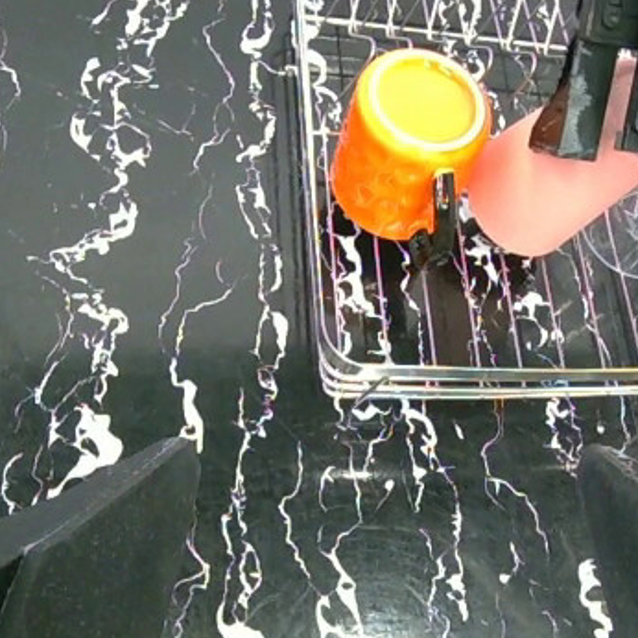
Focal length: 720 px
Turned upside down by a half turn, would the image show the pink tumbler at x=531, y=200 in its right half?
No.

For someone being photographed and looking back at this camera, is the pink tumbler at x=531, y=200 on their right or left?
Left.

